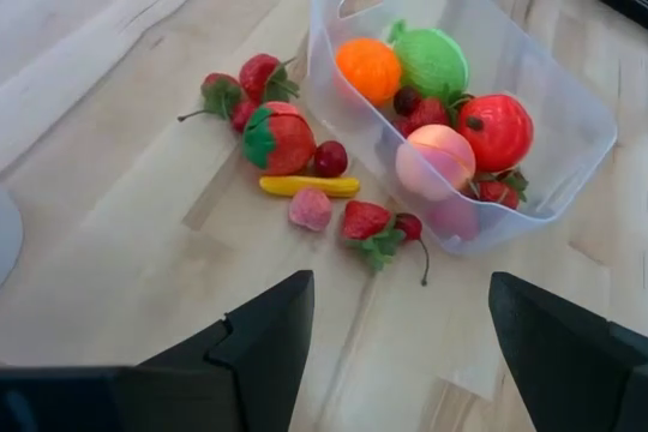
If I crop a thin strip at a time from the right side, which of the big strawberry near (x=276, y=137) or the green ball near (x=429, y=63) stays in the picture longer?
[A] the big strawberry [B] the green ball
A
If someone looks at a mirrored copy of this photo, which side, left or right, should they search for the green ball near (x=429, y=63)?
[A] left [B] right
A
